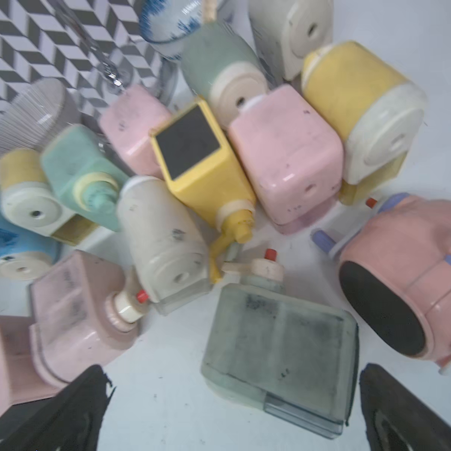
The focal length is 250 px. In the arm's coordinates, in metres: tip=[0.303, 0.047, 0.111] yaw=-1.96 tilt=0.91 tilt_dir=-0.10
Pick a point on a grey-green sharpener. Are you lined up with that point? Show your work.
Grey-green sharpener: at (278, 351)
Going straight down, the gripper lands at: (249, 364)
Offset right in the image ≈ 0.017 m
Offset up in the image ≈ 0.007 m
Image right, in the arm's axes = (cos(yaw), sin(yaw)) = (cos(-1.96), sin(-1.96)) = (-0.379, -0.925)
Image up, in the arm's axes = (-sin(yaw), cos(yaw)) = (0.925, -0.379)
Move = offset right × image right + offset up × image up = 0.017 × (-0.379, -0.925) + 0.007 × (0.925, -0.379) = (0.000, -0.018) m
Goal = tip + move = (0.303, 0.047) + (0.000, -0.018) = (0.303, 0.029) m
Distance to move = √(0.000² + (-0.018)²) = 0.018 m
Lined up (within 0.02 m)? 0.018 < 0.02, so yes
